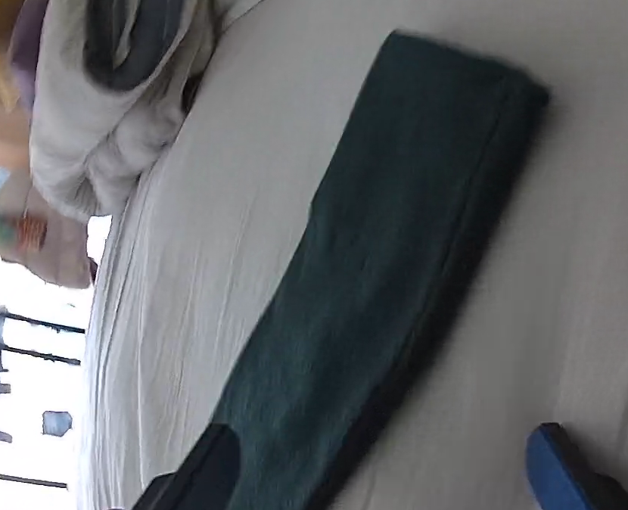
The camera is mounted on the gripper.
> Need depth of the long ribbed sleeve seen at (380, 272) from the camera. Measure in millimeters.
161
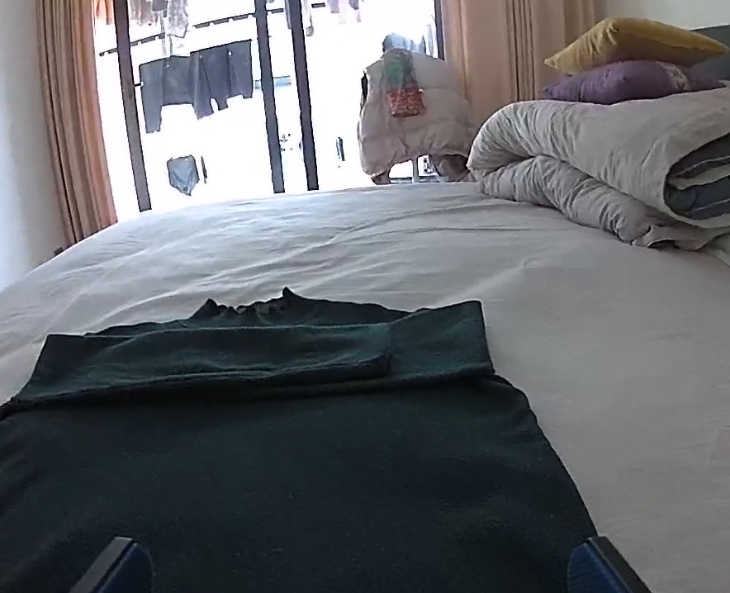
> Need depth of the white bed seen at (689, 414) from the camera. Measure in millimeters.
357
